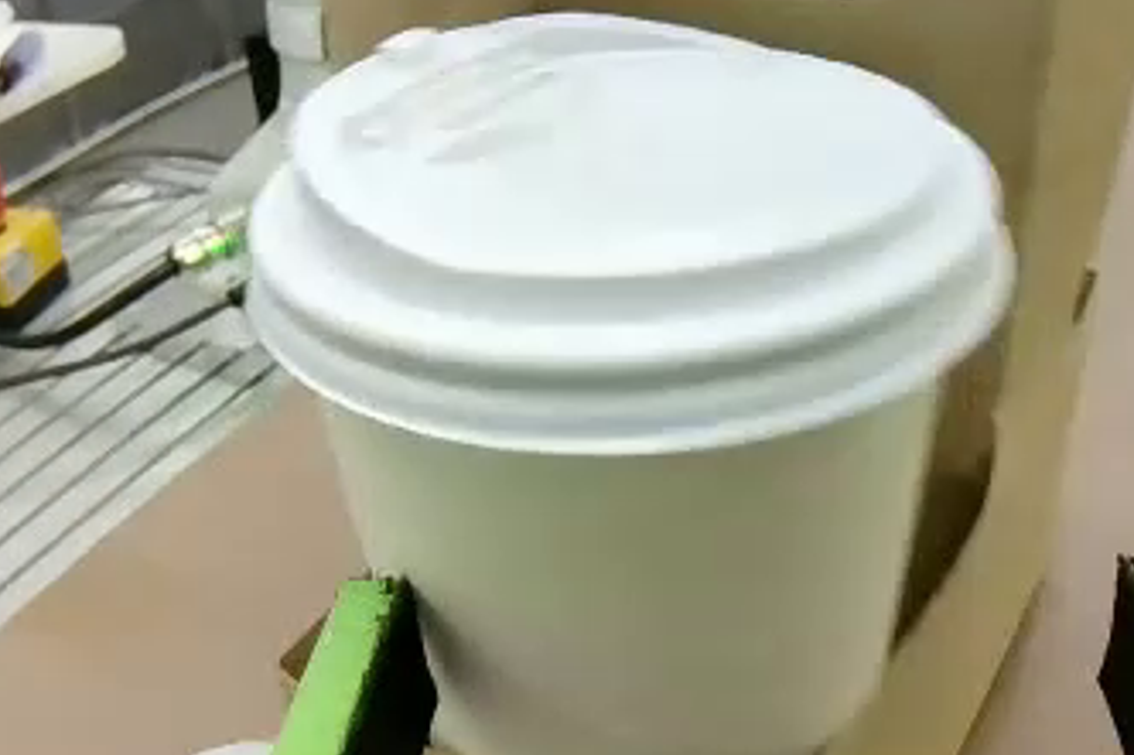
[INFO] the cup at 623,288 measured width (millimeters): 81
